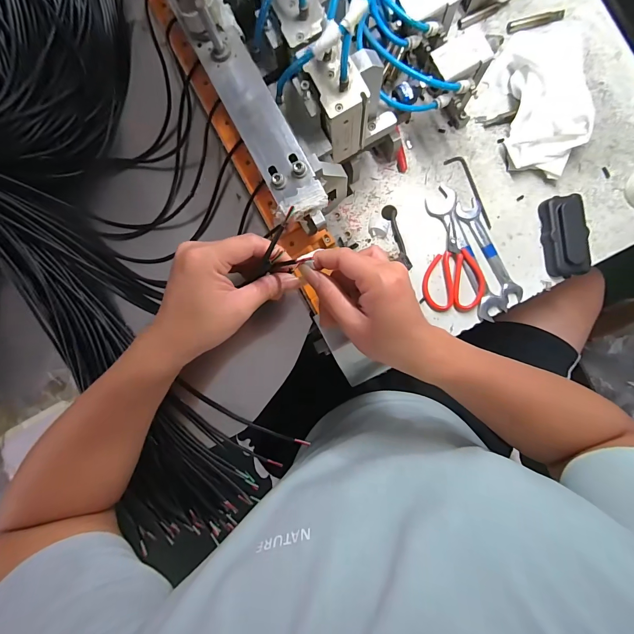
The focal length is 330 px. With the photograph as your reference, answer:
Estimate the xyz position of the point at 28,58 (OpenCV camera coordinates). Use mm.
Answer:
(-291, -261, 338)

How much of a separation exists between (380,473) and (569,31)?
0.61 m

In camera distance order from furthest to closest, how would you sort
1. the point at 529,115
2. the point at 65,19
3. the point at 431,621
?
1. the point at 529,115
2. the point at 65,19
3. the point at 431,621

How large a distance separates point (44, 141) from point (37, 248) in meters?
0.11

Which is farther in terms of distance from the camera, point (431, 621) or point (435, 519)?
point (435, 519)

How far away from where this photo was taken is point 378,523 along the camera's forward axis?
9.61 inches

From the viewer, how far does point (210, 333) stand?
264 mm

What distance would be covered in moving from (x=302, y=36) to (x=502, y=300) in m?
0.39

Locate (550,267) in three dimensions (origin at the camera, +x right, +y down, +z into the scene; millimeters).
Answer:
(319, -67, 459)

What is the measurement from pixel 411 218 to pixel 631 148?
1.010ft

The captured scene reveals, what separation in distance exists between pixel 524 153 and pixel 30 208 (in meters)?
0.59

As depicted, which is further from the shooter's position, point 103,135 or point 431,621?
point 103,135

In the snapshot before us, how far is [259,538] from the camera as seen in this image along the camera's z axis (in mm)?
254

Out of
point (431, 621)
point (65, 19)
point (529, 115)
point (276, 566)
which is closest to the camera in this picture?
point (431, 621)

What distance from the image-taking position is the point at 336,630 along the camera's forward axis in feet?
0.62

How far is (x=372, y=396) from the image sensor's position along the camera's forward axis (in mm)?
513

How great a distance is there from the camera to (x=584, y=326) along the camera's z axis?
0.57 meters

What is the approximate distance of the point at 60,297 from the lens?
0.35 metres

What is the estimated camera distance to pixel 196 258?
246 mm

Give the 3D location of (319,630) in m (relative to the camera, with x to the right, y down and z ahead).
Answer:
(0.002, 0.179, 0.191)

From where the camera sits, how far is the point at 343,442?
36.6 centimetres

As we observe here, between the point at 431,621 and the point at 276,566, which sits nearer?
the point at 431,621

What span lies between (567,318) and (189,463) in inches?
24.31
